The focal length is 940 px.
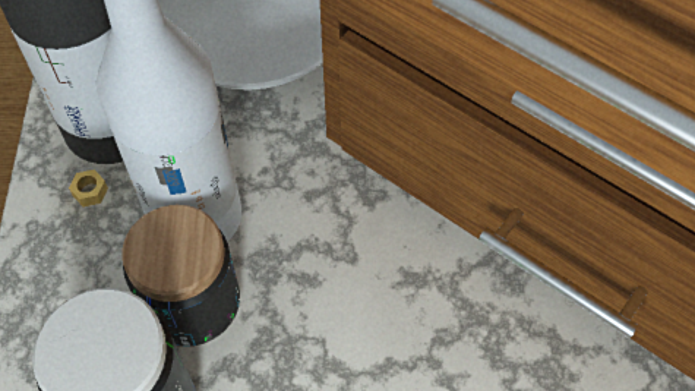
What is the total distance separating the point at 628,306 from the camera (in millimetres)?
623

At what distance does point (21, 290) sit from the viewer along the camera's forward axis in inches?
28.94

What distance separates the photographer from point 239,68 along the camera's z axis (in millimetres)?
837

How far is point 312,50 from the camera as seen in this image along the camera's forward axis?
83.9cm

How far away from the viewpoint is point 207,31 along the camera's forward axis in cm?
85.8

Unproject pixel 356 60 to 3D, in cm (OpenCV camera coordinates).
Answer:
(0.6, -9.5, 65.7)

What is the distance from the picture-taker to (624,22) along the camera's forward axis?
331 mm

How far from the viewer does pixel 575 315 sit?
2.367 feet

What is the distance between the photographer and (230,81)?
2.677 feet

